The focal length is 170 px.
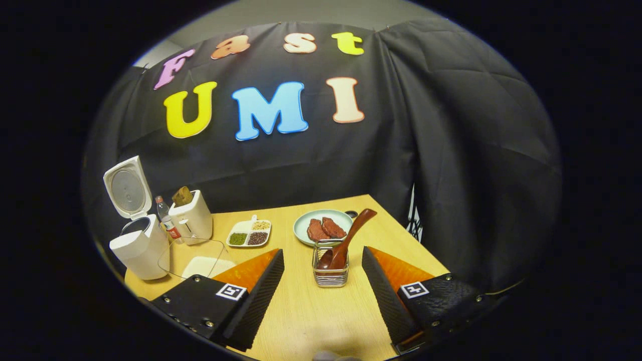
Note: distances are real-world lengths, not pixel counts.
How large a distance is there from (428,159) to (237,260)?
2.891 ft

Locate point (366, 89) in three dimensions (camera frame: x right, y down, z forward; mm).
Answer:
(236, -567, 700)

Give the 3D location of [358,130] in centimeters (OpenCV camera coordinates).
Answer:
(17.9, -30.2, 75.4)

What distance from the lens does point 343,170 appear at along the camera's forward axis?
2.611ft

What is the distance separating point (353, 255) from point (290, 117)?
0.676 meters

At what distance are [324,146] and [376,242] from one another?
1.739ft

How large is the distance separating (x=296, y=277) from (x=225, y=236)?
33.2 centimetres

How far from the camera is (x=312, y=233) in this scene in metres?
0.484

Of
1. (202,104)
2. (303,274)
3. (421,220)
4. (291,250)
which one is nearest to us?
(303,274)

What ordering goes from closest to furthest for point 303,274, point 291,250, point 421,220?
point 303,274 < point 291,250 < point 421,220

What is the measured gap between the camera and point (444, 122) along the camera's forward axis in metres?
0.524

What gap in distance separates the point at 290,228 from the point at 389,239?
13.22 inches

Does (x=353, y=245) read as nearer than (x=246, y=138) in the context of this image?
Yes

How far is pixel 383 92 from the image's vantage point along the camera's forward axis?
2.330 feet

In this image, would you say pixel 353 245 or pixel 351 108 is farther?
pixel 351 108

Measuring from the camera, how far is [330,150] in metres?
0.758

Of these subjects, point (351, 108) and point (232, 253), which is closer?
point (232, 253)

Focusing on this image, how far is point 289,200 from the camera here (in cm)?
79.0

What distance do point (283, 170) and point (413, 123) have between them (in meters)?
0.702

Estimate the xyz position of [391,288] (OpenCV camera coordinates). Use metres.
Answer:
(0.042, 0.071, 0.071)

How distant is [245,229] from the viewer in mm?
514

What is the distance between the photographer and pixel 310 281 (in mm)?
313

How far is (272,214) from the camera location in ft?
2.104
